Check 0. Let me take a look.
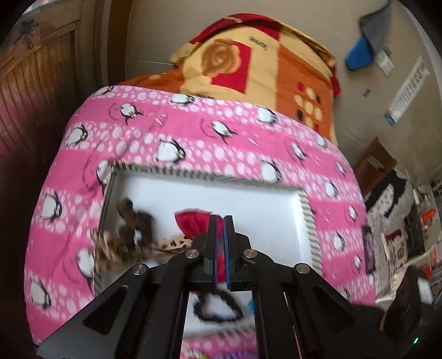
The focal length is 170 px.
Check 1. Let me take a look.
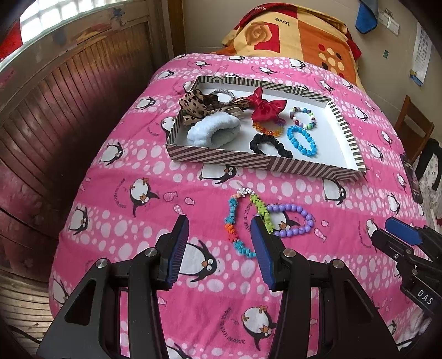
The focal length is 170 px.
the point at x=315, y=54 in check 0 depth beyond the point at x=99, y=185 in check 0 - 6.9 in.
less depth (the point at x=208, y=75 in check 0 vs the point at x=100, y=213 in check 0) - The point at x=100, y=213 in check 0.
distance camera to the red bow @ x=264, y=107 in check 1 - 11.5 in.
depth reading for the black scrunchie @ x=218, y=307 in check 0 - 7.3 in.
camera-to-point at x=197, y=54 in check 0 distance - 14.1 in.
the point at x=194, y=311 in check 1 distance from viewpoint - 5.9 in.
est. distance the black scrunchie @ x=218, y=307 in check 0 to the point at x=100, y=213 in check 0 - 7.6 in.
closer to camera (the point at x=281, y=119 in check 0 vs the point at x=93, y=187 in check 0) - The point at x=93, y=187 in check 0.
